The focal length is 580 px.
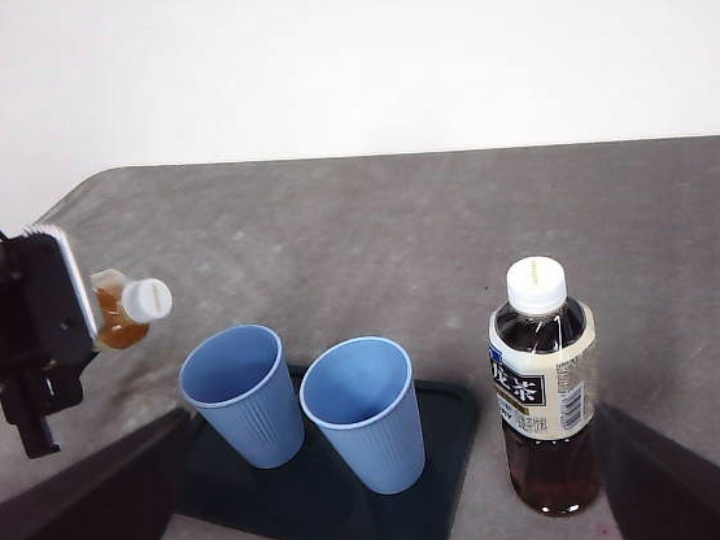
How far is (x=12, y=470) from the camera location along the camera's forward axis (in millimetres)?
588

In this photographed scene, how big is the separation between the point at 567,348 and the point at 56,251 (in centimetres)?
27.5

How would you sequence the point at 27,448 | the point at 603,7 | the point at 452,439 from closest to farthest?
the point at 27,448
the point at 452,439
the point at 603,7

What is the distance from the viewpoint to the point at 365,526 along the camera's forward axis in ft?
1.444

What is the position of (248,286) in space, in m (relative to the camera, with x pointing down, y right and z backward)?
(0.020, -0.135, -0.717)

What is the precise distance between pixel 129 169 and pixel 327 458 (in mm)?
767

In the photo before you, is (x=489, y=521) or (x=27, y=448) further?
(x=489, y=521)

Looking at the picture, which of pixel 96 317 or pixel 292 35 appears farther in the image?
pixel 292 35

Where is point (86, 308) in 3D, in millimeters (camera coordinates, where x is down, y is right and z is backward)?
(20, -143, -316)

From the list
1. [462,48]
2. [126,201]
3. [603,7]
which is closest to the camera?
[603,7]

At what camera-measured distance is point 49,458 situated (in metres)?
0.586

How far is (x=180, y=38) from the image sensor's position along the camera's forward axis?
0.863 meters

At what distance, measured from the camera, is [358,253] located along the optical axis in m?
0.709

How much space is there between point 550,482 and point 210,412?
0.249 meters

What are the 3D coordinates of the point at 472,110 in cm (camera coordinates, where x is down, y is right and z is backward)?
(-21.5, 15.3, -78.9)

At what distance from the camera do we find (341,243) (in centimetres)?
73.4

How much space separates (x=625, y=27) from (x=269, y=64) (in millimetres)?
468

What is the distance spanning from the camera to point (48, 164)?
1117 millimetres

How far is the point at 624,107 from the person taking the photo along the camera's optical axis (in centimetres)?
71.8

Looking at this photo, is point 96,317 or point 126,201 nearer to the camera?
point 96,317

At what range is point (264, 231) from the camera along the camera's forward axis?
2.626 ft

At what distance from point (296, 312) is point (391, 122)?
1.104 feet

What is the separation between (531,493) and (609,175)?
43.6 cm
